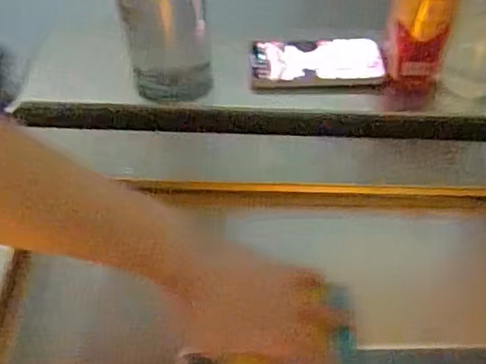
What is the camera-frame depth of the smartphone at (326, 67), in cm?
68.0
